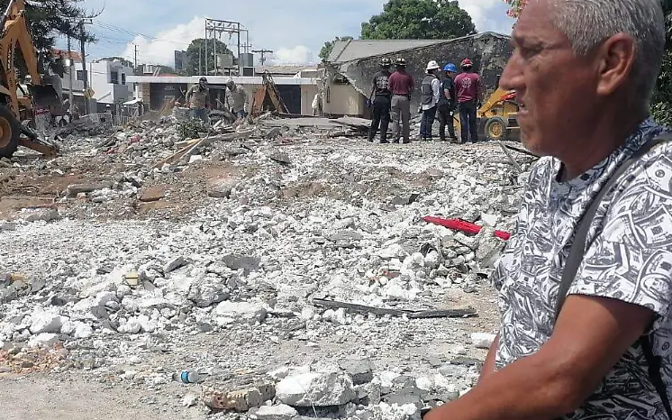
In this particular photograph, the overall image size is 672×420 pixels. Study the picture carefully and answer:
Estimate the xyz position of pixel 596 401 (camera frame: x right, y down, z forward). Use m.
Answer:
(0.42, 0.31, 1.22)

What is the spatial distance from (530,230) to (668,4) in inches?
334

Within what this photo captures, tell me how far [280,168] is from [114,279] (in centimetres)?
569

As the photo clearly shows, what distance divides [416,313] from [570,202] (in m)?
4.38

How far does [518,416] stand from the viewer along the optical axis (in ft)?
3.80

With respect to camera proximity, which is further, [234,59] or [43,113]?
[234,59]

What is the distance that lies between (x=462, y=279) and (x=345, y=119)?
14092 millimetres

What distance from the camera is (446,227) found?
7.82 m

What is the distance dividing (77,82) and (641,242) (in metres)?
64.1

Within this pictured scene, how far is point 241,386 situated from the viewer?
14.2 ft

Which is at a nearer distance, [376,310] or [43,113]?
[376,310]

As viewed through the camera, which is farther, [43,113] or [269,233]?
[43,113]

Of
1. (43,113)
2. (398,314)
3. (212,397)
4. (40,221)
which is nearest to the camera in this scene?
(212,397)

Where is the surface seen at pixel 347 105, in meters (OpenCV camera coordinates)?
(0.45, -4.07, 29.77)

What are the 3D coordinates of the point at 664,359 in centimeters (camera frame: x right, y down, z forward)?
(52, 23, 118)

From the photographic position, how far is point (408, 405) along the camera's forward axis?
3.94 m

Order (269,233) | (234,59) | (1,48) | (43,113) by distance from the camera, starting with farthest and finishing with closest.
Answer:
(234,59)
(43,113)
(1,48)
(269,233)

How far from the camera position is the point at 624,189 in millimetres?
1157

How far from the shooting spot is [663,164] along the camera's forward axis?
114 centimetres

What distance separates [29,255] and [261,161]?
5.08 metres

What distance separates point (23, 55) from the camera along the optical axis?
17171 millimetres

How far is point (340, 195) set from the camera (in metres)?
9.88

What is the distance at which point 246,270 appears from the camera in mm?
6623
